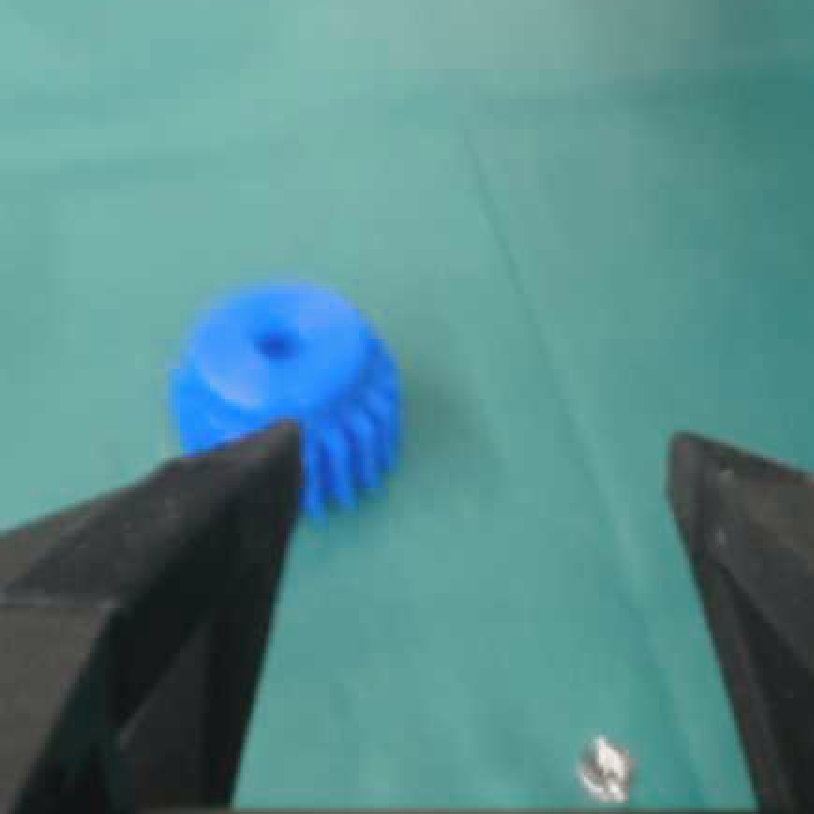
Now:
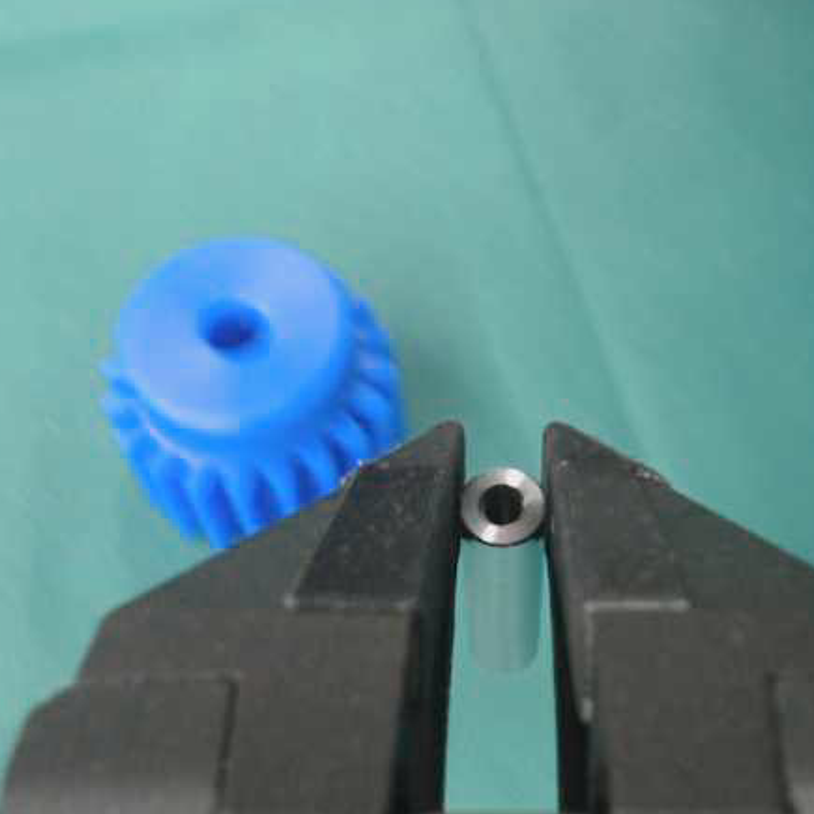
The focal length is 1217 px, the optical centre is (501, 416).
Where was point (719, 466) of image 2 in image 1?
[650, 475]
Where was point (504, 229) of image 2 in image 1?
[488, 299]
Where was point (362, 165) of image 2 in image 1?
[377, 249]
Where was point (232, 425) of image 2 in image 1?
[274, 406]
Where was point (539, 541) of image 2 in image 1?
moved
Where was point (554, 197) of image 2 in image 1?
[529, 278]
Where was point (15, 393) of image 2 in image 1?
[94, 403]
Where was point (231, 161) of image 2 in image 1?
[273, 242]
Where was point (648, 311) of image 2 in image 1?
[599, 362]
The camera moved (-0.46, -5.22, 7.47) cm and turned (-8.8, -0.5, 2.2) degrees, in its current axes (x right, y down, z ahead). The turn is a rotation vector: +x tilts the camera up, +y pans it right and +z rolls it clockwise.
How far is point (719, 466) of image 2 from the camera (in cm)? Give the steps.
In image 1: (650, 475)
Lens distortion: small
With the camera's turn undone = (650, 475) rotated by (8.8, 0.5, -2.2) degrees = (660, 282)
Shift in y = 282 - 466 = -184 px
Pixels from centre = 282 - 416 = -134 px
Depth = (focal length * move down - pixels from centre * move ahead) / shift = (1217 * (-5.22) - (-134) * 7.47) / (-184) = (-6352.74 - (-1000.98)) / (-184) = -5351.76 / (-184) = 29.1 cm
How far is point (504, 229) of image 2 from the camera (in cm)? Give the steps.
In image 1: (488, 299)
Lens distortion: small
With the camera's turn undone = (488, 299) rotated by (8.8, 0.5, -2.2) degrees = (490, 106)
Shift in y = 106 - 229 = -123 px
Pixels from centre = 106 - 416 = -310 px
Depth = (focal length * move down - pixels from centre * move ahead) / shift = (1217 * (-5.22) - (-310) * 7.47) / (-123) = (-6352.74 - (-2315.7)) / (-123) = -4037.04 / (-123) = 32.8 cm
